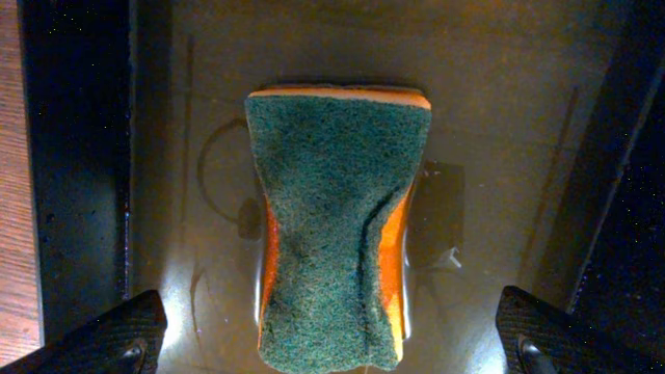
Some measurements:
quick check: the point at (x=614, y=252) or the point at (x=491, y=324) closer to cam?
the point at (x=614, y=252)

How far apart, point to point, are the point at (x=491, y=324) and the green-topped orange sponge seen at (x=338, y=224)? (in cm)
8.4cm

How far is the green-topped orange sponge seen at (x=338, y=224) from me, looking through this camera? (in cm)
10.5cm

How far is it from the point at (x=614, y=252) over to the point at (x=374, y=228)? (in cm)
8.5cm

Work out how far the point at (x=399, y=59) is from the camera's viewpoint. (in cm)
11.7cm

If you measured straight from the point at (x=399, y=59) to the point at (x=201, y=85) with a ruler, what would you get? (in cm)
7.3cm

